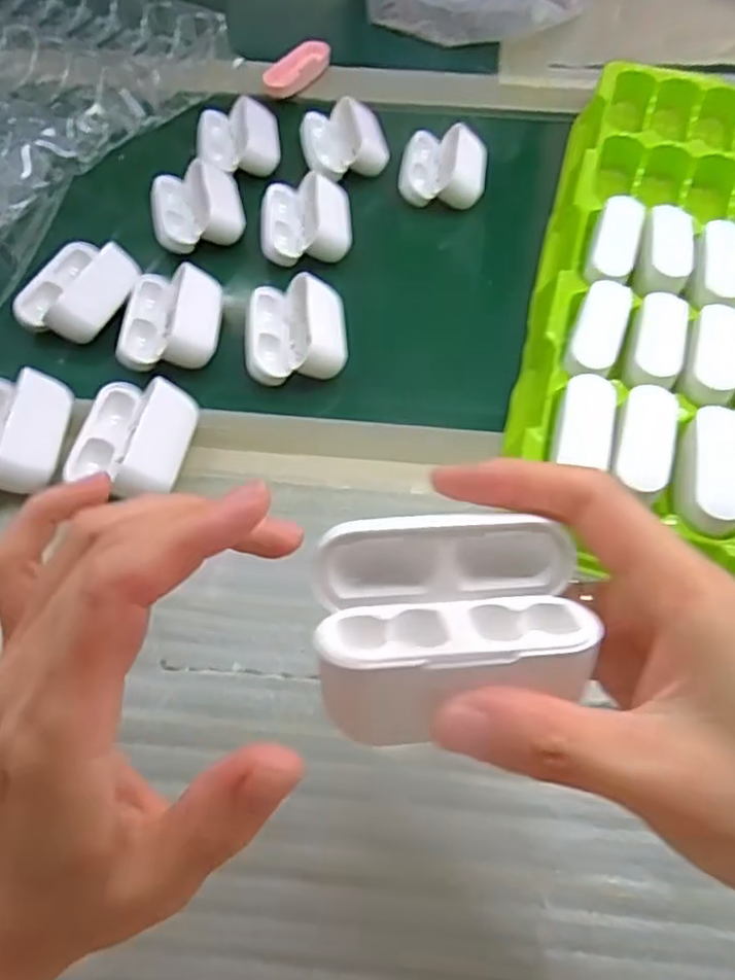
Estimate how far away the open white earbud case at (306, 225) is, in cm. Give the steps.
Edge pixels: (314, 171), (314, 258)
True size: about 5.6 cm
Size in pixels = 258 - 171 = 87 px
Focal length: about 700 px
Depth = focal length * true size / size in pixels = 700 * 5.6 / 87 = 45.1 cm
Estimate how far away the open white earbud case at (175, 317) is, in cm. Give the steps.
Edge pixels: (186, 262), (186, 369)
True size: about 6.1 cm
Size in pixels = 369 - 262 = 107 px
Depth = focal length * true size / size in pixels = 700 * 6.1 / 107 = 39.9 cm
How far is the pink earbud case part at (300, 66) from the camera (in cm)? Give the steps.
Edge pixels: (266, 93), (330, 47)
True size: about 6.0 cm
Size in pixels = sqrt((330 - 266)^2 + (93 - 47)^2) = 79 px
Depth = focal length * true size / size in pixels = 700 * 6.0 / 79 = 53.2 cm
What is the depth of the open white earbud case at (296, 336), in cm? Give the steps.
Edge pixels: (306, 272), (306, 377)
True size: about 5.9 cm
Size in pixels = 377 - 272 = 105 px
Depth = focal length * true size / size in pixels = 700 * 5.9 / 105 = 39.3 cm
